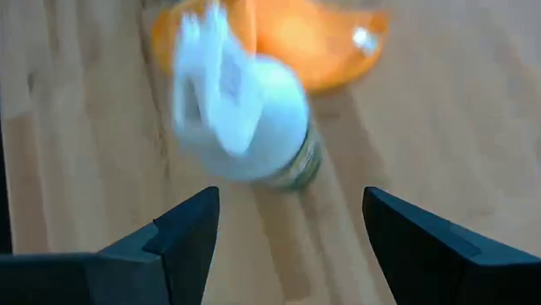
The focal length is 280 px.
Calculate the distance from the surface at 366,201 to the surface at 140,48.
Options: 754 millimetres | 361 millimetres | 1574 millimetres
361 millimetres
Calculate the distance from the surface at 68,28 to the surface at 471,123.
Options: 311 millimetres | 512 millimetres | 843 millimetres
512 millimetres
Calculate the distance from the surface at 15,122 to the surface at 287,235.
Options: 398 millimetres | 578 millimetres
398 millimetres
